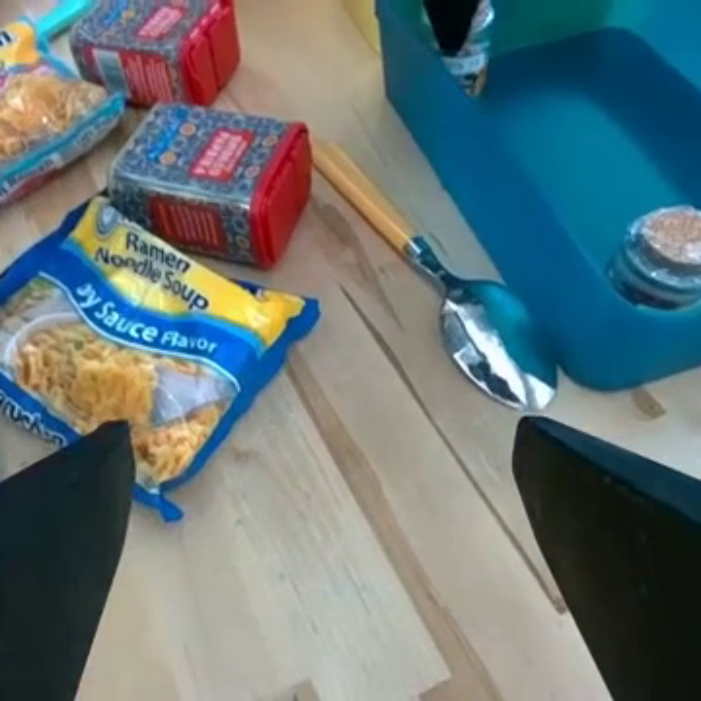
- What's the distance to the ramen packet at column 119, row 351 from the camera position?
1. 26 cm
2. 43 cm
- 1
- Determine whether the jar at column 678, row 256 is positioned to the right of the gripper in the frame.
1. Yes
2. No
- 1
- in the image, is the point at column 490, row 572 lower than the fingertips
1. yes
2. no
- 1
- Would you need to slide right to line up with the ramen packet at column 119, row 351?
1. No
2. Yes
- 1
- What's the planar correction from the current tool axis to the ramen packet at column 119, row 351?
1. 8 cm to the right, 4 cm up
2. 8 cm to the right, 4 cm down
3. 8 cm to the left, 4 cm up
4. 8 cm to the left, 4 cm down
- 4
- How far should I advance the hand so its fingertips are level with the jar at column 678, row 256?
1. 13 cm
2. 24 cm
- 1
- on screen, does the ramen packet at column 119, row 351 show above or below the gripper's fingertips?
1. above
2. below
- 1
